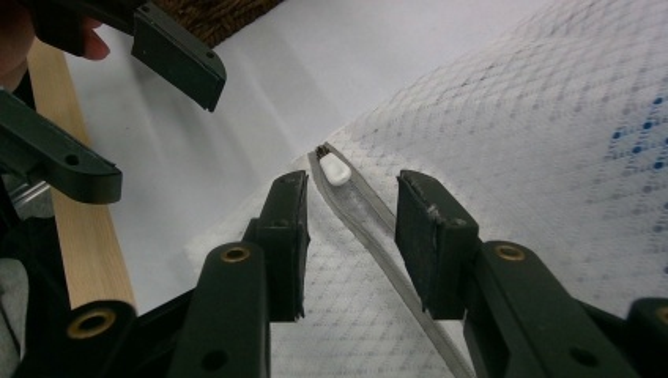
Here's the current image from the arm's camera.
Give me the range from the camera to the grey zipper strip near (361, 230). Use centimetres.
15.3
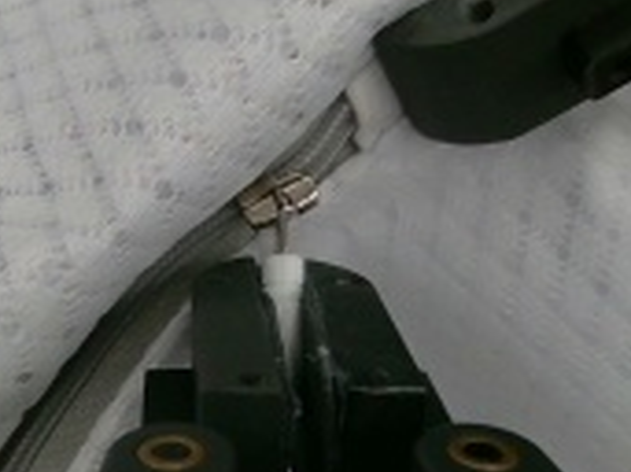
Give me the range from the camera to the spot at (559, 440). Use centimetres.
12.0
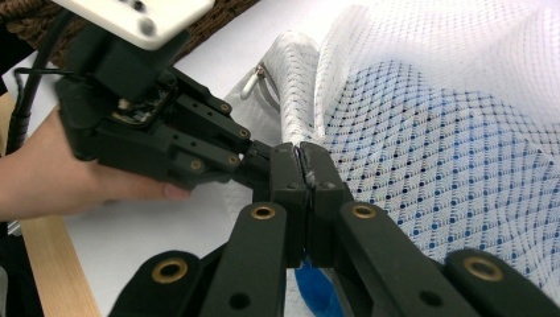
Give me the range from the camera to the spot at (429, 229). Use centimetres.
16.4
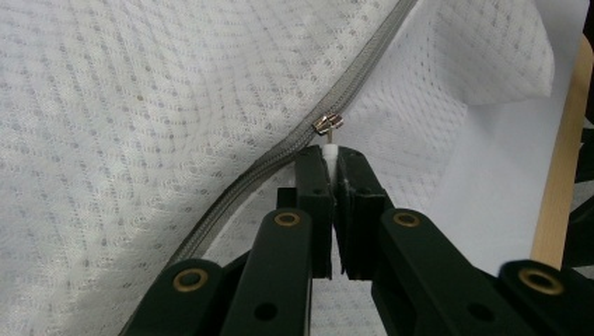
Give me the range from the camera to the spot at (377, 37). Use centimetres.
12.1
